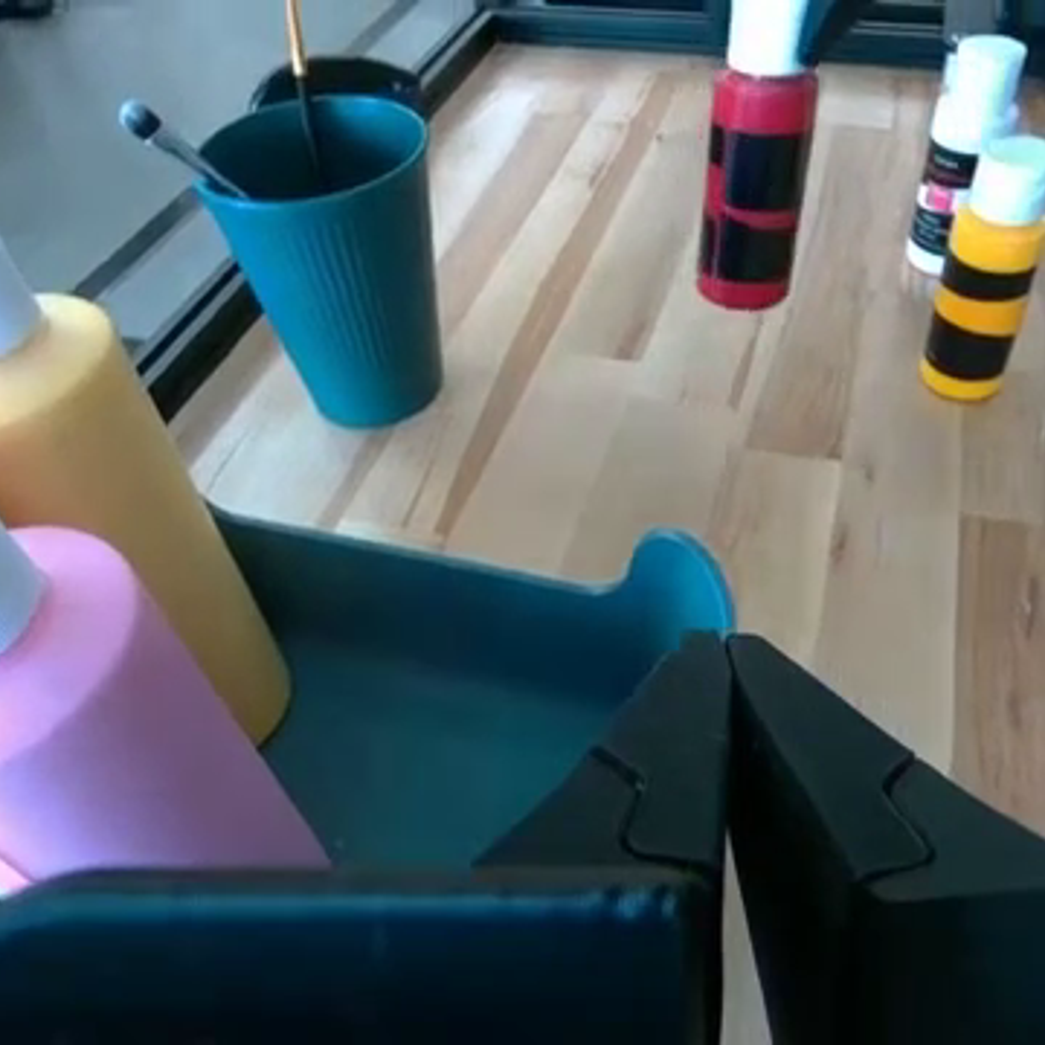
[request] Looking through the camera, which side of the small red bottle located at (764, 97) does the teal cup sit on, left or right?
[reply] left
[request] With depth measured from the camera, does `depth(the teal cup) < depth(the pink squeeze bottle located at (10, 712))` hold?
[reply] no
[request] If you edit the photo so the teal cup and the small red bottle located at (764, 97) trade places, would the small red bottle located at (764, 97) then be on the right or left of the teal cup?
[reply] left
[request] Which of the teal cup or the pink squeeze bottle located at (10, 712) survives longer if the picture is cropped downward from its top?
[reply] the pink squeeze bottle
